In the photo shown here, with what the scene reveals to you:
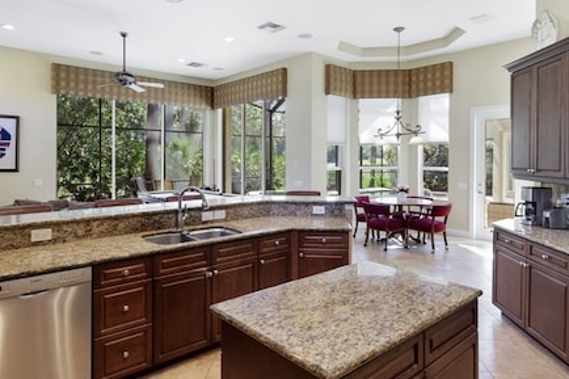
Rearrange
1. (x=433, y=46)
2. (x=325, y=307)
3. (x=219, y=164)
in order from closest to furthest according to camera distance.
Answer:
(x=325, y=307) → (x=433, y=46) → (x=219, y=164)

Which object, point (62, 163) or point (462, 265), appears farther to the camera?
point (62, 163)

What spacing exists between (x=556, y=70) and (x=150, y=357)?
12.9 feet

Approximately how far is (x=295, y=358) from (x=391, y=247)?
5625mm

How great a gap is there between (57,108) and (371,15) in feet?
19.6

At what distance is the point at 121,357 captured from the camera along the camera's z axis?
8.49ft

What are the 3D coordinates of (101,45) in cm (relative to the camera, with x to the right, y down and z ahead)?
(-317, -251, 633)

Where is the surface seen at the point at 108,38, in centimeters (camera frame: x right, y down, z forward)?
(-290, -248, 599)

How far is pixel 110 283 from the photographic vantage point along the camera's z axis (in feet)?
8.18

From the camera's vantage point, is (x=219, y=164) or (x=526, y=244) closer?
(x=526, y=244)

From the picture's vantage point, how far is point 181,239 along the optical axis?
10.6 feet

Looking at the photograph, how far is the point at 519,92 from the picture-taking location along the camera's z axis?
3.74 metres

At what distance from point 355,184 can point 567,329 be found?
5.18 metres

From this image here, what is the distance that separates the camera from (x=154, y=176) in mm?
8619

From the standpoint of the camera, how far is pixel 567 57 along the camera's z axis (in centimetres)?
307

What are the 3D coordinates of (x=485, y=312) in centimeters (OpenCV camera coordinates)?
(202, 123, 396)

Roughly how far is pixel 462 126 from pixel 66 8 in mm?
6674

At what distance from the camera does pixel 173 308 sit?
9.24ft

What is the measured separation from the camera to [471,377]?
1.82 metres

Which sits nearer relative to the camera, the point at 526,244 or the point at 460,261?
the point at 526,244

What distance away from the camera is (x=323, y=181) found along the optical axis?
283 inches

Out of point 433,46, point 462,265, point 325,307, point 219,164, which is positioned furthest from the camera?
point 219,164

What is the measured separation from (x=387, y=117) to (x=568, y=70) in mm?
4889
